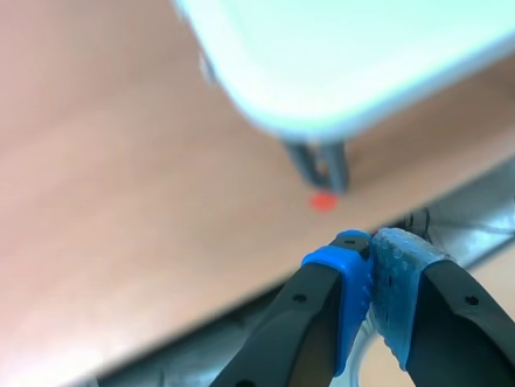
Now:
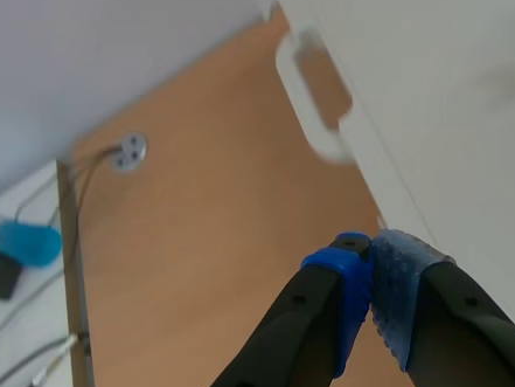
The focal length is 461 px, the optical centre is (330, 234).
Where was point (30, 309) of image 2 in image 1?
out of view
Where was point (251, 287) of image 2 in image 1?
[56, 136]
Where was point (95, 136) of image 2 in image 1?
out of view
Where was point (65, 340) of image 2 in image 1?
out of view
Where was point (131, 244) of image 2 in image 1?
out of view
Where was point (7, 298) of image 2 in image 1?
out of view
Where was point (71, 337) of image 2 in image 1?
out of view
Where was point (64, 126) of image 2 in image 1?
out of view
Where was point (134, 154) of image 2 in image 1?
out of view
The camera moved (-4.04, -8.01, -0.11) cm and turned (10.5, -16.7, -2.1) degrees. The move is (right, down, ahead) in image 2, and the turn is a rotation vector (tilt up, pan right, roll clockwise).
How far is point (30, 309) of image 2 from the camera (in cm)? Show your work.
In image 1: out of view, so can't triangulate
Depth ≈ 67.7 cm
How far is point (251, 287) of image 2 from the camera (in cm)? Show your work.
In image 1: (56, 136)
Lens distortion: small
Without the rotation = (56, 136) rotated by (-10.5, 16.7, 2.1) degrees = (220, 222)
Disparity in y = 222 − 287 = -65 px
Pixels from centre = 222 − 234 = -12 px
Depth = (focal length × move down − pixels from centre × move ahead) / disparity = (461 × (-8.01) − (-12) × (-0.11)) / (-65) = (-3692.61 − 1.32) / (-65) = -3693.93 / (-65) = 56.8 cm
